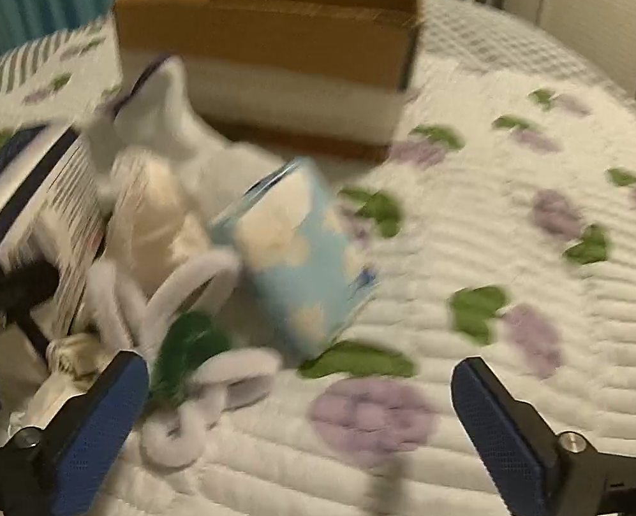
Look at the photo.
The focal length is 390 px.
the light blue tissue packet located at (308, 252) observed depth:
16.3 centimetres
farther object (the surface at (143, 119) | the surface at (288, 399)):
the surface at (143, 119)
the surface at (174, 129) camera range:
18.1 centimetres
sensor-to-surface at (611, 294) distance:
20.3 centimetres
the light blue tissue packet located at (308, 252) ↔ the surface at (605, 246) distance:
21.4 centimetres
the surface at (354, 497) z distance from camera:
12.0 centimetres
